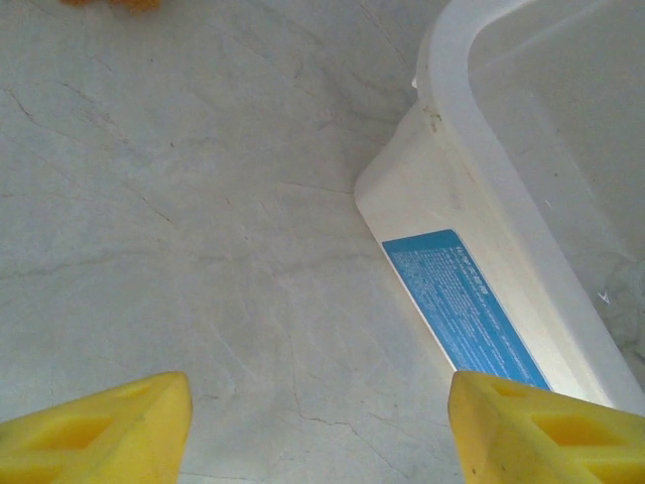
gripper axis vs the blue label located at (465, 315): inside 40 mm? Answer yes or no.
no
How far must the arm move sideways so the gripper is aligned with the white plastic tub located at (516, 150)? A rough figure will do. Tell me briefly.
161 mm right or so.
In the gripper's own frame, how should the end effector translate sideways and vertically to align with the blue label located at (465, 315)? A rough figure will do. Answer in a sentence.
You'd move 78 mm right and 53 mm down.
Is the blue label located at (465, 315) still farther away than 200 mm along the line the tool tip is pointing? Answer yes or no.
no
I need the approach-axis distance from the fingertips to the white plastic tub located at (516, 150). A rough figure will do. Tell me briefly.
Still 249 mm.
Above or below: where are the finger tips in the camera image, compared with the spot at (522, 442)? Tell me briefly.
In the camera image, the finger tips are above the spot at (522, 442).
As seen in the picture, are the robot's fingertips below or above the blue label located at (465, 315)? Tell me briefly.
The robot's fingertips appear below the blue label located at (465, 315) in the picture.
